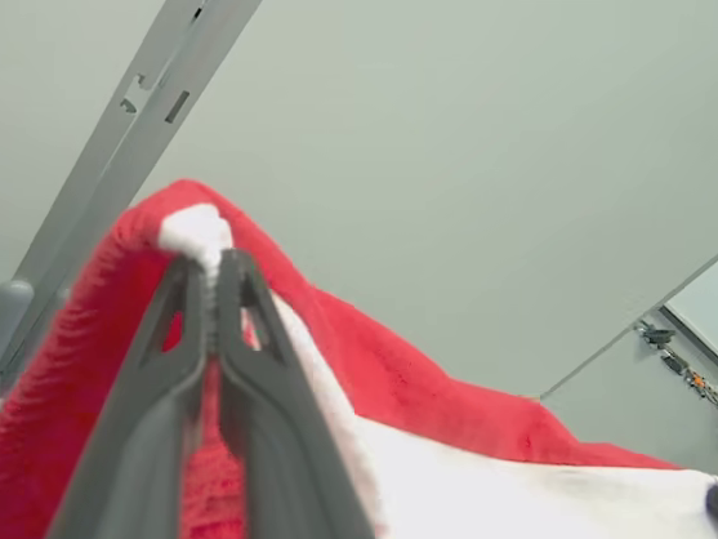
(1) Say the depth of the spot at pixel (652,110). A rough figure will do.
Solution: 89 centimetres
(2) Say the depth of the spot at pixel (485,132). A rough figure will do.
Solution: 78 centimetres
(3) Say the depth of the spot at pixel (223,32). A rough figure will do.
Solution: 53 centimetres
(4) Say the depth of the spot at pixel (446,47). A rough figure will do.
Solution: 67 centimetres
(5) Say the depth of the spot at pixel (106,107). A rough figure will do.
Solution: 52 centimetres
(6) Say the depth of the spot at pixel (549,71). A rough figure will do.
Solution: 76 centimetres
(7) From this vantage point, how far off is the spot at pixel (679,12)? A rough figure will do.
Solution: 79 centimetres
